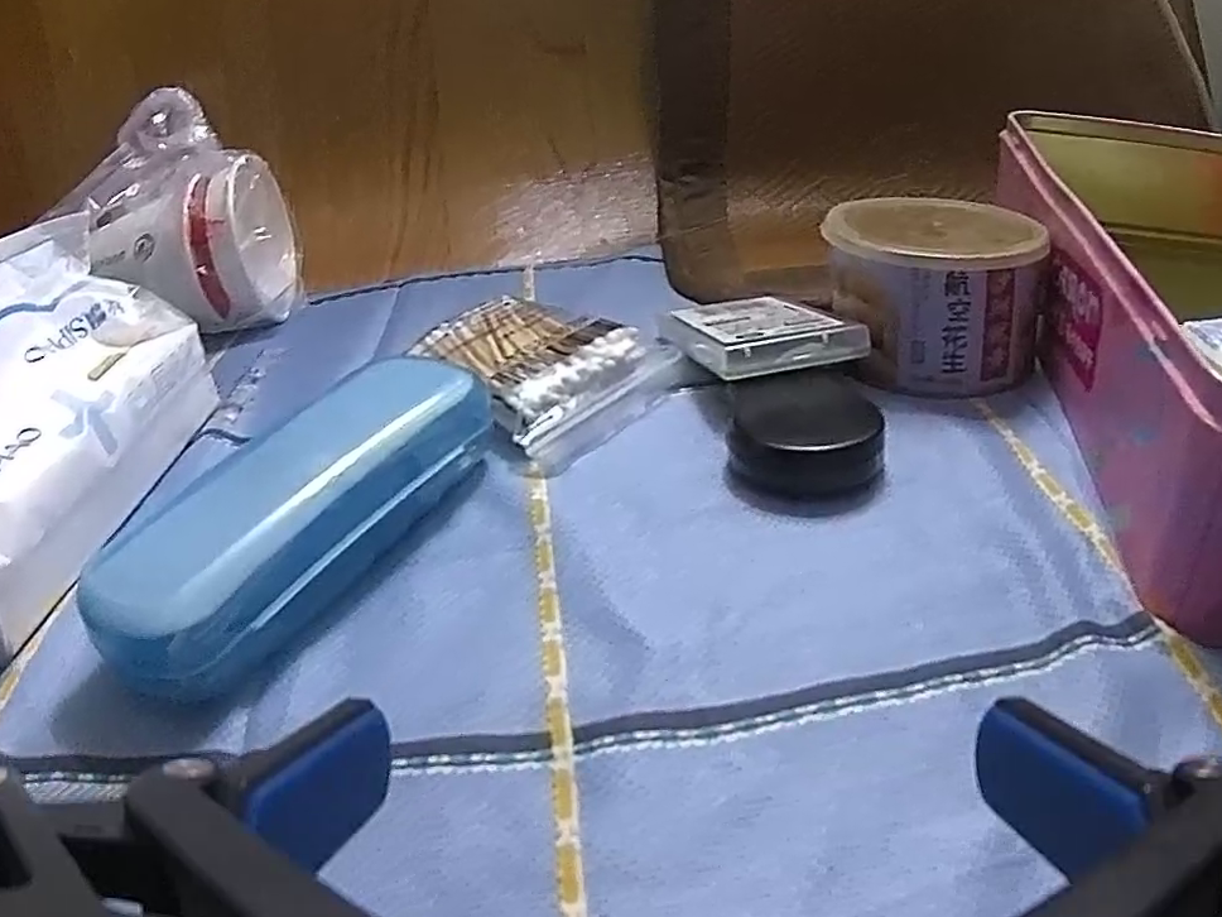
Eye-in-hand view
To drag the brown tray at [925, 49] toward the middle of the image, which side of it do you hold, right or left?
Left
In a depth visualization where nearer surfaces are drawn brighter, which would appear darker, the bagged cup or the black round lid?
The bagged cup
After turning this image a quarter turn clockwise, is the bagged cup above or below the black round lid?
Above
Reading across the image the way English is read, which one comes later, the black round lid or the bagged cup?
The black round lid
